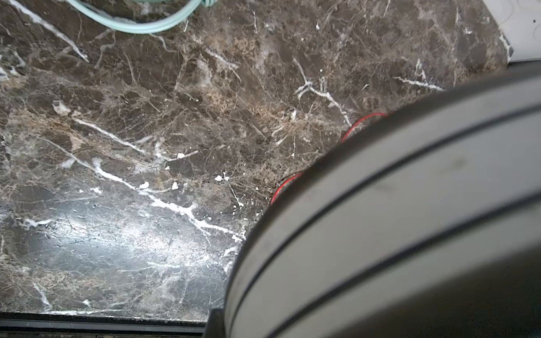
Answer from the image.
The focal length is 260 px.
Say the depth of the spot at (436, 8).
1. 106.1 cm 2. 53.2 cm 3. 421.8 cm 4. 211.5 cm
2.
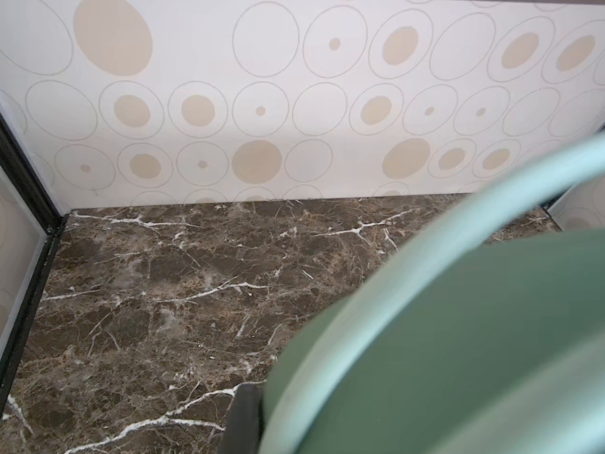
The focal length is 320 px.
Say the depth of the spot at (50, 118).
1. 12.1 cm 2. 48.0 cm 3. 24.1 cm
2.
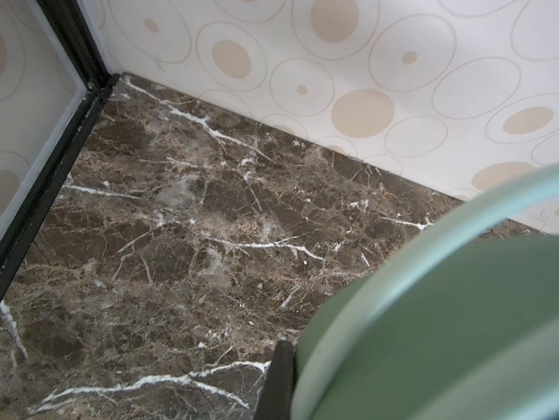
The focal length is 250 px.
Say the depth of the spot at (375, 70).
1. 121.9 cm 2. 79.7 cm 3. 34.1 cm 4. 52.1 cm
3.
